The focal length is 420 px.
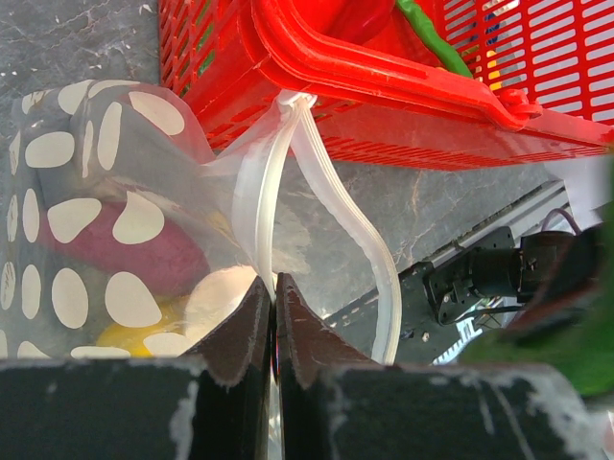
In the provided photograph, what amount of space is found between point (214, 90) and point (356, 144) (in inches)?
5.86

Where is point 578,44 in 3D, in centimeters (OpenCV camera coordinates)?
(27.9, -19.1, 44.3)

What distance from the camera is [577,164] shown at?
2.381ft

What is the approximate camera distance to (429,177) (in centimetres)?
54.3

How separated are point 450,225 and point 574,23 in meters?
0.254

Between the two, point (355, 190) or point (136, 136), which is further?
point (355, 190)

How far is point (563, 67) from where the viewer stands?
0.453 meters

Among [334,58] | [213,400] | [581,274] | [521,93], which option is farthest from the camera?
[521,93]

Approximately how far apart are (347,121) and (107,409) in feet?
0.786

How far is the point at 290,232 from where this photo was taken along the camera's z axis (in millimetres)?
415

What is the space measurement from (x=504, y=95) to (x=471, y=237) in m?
0.407

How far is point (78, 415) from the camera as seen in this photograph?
3.0 cm

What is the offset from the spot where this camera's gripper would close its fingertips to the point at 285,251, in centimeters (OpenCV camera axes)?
(-1.0, 0.2, 26.1)

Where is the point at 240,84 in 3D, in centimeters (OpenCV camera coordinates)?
(-3.2, -6.8, 19.3)

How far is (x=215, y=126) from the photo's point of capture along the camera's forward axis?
25.8 cm

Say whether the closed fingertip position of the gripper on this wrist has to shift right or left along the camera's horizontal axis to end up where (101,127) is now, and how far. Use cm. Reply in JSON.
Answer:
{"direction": "left", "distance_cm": 8.7}

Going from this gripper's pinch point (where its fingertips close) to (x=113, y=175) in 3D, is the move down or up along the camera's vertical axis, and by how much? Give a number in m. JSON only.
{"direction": "up", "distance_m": 0.045}

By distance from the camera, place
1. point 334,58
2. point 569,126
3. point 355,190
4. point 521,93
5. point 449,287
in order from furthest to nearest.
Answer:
point 449,287
point 355,190
point 569,126
point 521,93
point 334,58

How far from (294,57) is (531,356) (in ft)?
0.450

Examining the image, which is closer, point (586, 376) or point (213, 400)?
point (213, 400)

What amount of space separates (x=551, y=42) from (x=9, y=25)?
0.517 meters

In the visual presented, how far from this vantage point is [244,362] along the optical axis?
0.242ft

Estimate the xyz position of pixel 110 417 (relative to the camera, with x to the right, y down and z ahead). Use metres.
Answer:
(-0.015, 0.014, 0.030)

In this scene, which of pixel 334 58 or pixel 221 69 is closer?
pixel 334 58

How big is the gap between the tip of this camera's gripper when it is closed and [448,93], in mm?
108

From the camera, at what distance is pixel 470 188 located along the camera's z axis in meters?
0.593

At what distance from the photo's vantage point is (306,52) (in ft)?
0.453
